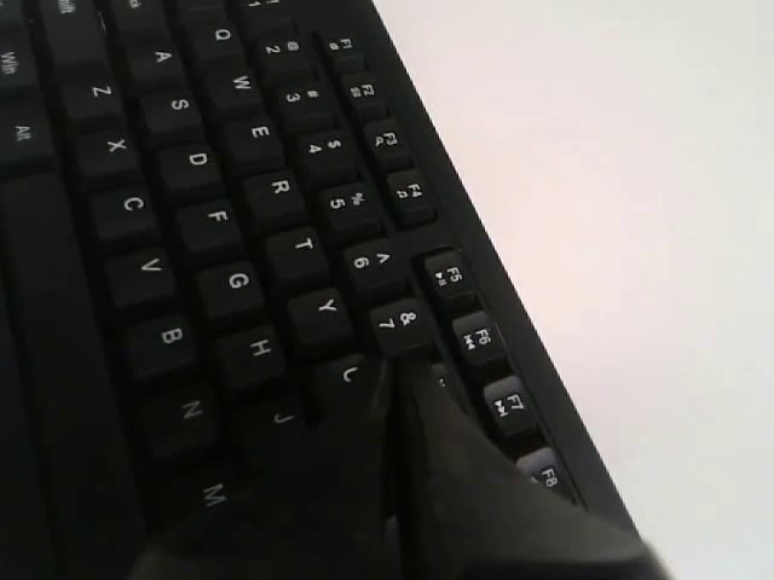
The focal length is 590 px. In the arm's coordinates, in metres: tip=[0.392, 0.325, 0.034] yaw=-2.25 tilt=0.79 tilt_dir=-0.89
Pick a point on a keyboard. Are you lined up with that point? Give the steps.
Keyboard: pixel (237, 216)
Going straight down, the gripper lands at: (368, 447)
Offset right in the image ≈ -0.038 m
Offset up in the image ≈ 0.061 m
Image right, in the arm's axes = (cos(yaw), sin(yaw)) = (cos(-2.25), sin(-2.25)) = (-0.628, -0.778)
Image up, in the arm's axes = (-sin(yaw), cos(yaw)) = (0.778, -0.628)
Move = offset right * image right + offset up * image up = -0.038 * (-0.628, -0.778) + 0.061 * (0.778, -0.628) = (0.071, -0.009) m
Goal = tip + move = (0.392, 0.325) + (0.071, -0.009) = (0.463, 0.316) m
Length of the move = sqrt(0.071^2 + (-0.009)^2) = 0.072 m
Lined up (within 0.02 m)? 0.072 >= 0.02, so no
